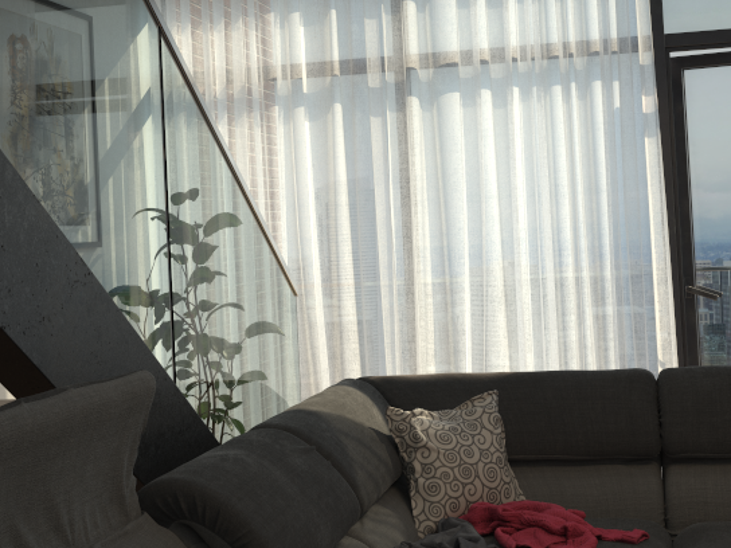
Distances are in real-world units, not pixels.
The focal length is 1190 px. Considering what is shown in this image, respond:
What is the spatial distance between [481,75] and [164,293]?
2.82m

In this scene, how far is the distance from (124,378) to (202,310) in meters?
0.91

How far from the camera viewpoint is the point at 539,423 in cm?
358

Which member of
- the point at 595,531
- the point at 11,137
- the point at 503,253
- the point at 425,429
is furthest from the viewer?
the point at 503,253

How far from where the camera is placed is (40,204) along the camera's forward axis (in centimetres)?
222

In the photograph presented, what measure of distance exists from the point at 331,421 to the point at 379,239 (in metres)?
2.19

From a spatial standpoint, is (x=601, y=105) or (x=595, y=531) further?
(x=601, y=105)

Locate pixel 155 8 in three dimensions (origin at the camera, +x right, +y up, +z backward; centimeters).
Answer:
(-51, 64, -286)

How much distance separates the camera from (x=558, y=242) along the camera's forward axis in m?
5.26

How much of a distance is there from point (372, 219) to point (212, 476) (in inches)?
122

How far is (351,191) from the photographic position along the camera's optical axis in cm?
535

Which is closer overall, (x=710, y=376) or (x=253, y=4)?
(x=710, y=376)

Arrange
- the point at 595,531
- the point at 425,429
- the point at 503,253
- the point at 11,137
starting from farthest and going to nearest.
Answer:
the point at 503,253 → the point at 425,429 → the point at 595,531 → the point at 11,137

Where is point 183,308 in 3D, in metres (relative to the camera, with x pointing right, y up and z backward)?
(-0.45, -0.08, -2.99)

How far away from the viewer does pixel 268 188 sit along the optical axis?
17.8 ft

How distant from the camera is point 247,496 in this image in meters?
2.43

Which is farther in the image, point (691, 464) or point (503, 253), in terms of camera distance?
point (503, 253)

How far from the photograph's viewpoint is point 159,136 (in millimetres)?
2878

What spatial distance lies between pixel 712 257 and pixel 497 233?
1028 mm

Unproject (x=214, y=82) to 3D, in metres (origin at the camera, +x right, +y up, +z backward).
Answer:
(-0.70, 0.89, -5.52)

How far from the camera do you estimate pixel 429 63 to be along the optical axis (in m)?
5.26

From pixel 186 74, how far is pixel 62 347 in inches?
39.5

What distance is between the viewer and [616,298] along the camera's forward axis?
5109 mm
